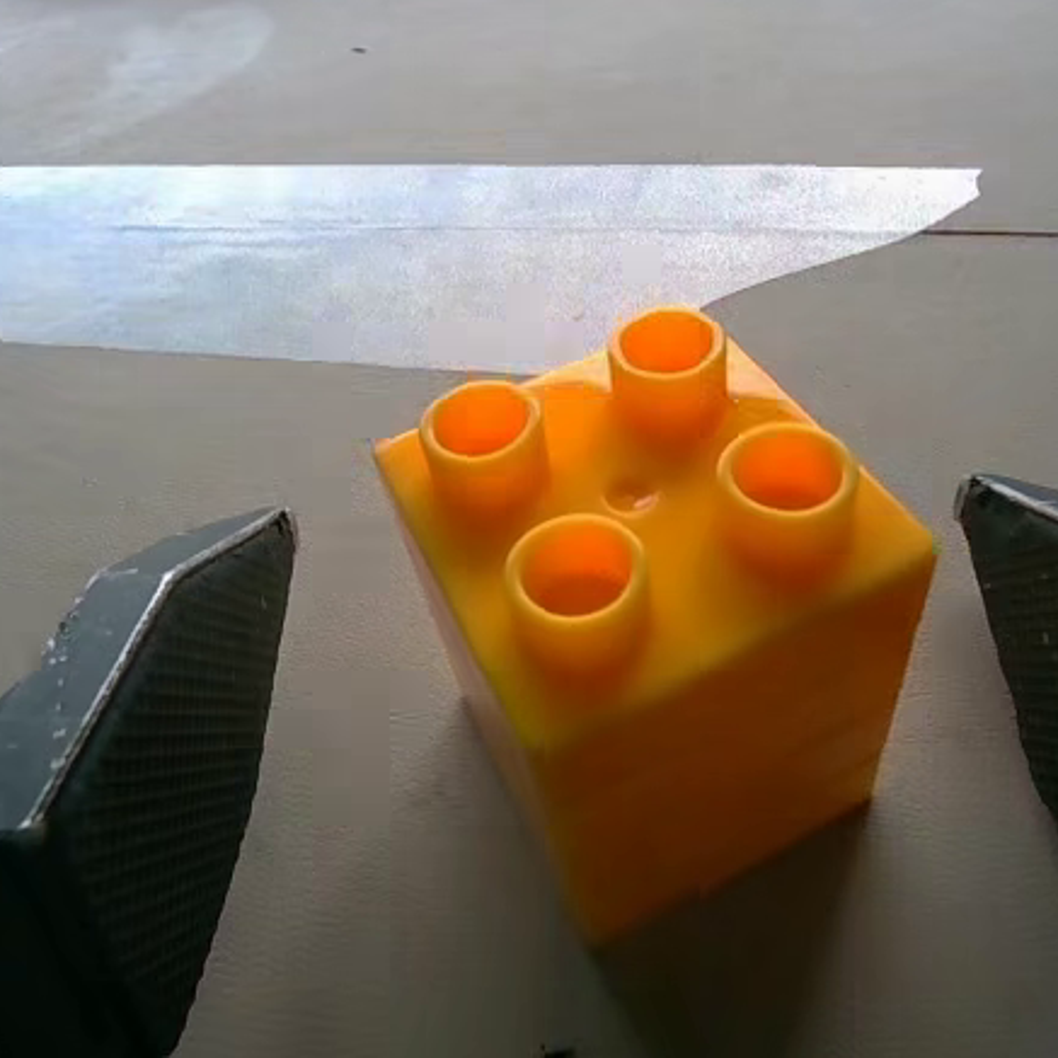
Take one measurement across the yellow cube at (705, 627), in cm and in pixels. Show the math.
Physical span ≈ 5.0 cm
Opposite edges: (576, 361), (806, 836)
Span in pixels = √((806 − 576)² + (836 − 361)²) = 528 px
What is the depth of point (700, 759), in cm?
7.9
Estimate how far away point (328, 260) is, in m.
0.180
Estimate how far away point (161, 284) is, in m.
0.183
